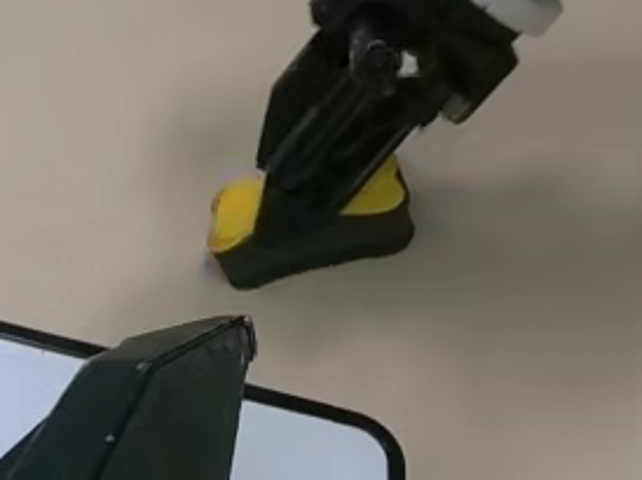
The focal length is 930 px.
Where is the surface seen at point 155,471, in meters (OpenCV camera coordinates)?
(-0.013, 0.019, 0.078)

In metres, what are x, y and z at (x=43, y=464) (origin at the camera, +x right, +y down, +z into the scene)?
(-0.020, 0.016, 0.070)

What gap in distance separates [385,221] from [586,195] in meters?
0.070

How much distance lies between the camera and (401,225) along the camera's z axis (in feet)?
1.035

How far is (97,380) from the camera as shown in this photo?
0.079 metres

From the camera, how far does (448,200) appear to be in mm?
328

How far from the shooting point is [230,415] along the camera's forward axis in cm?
10.1

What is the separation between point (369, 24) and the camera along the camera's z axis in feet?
0.854

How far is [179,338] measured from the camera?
0.311 feet

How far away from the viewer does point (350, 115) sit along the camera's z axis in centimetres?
27.8

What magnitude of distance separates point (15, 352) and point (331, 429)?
7.7cm

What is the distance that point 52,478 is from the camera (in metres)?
0.069

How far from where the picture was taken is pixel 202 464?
0.293ft

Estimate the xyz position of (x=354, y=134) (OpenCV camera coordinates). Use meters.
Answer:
(0.011, -0.032, 0.284)
